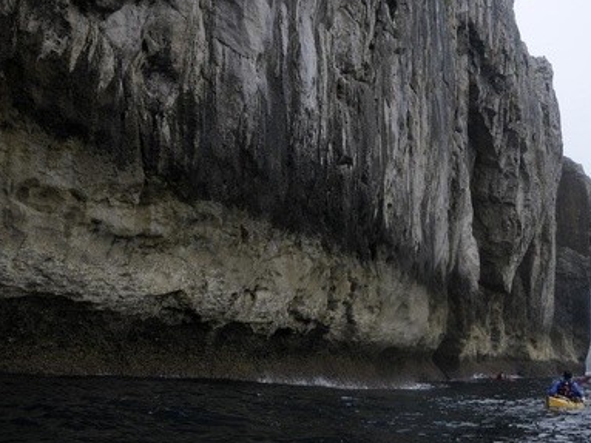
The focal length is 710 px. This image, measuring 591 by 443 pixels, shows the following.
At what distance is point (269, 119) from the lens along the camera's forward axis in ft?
55.0

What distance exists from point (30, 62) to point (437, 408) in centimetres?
1234

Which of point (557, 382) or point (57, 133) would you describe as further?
point (557, 382)

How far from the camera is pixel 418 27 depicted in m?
27.3

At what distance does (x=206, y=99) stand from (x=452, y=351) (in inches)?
901

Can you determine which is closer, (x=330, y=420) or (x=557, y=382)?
(x=330, y=420)

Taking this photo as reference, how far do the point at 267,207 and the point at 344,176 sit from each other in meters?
4.11

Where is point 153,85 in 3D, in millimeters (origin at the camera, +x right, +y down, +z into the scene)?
(-2719, -2619, 13910)

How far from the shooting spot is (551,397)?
71.3 ft

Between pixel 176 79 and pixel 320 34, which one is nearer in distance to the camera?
pixel 176 79

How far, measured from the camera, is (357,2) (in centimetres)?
2195

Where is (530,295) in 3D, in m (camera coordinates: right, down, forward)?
(15.14, 4.80, 45.16)

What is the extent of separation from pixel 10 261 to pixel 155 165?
10.7 ft

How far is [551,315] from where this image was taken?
4918cm

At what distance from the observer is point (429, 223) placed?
28186 mm

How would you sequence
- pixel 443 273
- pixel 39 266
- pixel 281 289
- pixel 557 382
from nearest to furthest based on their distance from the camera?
pixel 39 266 → pixel 281 289 → pixel 557 382 → pixel 443 273

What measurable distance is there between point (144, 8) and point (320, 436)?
27.5 feet

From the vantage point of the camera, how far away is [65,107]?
12360mm

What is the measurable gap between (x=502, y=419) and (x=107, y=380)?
31.0ft

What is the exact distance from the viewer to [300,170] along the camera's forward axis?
18.2 metres

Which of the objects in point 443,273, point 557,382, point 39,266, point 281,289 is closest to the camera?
point 39,266

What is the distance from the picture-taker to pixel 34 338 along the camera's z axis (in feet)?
41.4

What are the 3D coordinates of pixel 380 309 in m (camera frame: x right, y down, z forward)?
(2.82, 2.92, 23.62)
